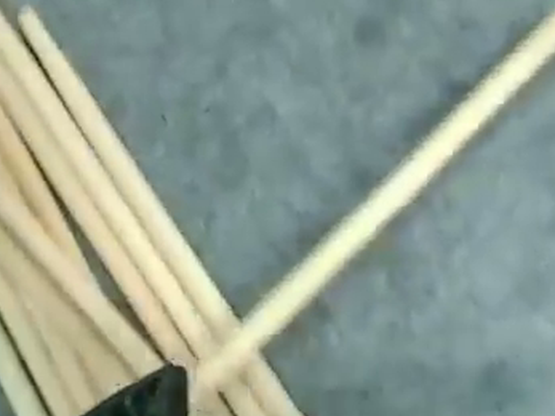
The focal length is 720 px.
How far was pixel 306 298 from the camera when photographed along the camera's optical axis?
0.484 feet

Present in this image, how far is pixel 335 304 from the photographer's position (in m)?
0.151

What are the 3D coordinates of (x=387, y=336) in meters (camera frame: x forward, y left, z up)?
(0.149, -0.023, -0.027)

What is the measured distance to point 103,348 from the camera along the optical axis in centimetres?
15.2

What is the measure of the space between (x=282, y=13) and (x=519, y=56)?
49 millimetres

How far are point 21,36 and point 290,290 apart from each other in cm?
8.4

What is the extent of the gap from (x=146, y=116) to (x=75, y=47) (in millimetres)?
22

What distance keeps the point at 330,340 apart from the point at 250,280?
0.021 m

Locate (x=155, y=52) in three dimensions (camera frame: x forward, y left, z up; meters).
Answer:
(0.159, 0.027, 0.034)

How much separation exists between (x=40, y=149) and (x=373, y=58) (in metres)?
0.074

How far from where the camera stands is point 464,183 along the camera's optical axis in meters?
0.149

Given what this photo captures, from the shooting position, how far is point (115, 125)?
0.525ft

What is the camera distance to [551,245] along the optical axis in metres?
0.145

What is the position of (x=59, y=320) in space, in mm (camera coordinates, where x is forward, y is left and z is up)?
(155, 48, -25)

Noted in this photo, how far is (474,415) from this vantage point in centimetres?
14.6

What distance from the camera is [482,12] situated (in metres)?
0.150

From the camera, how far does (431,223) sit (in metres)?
0.149
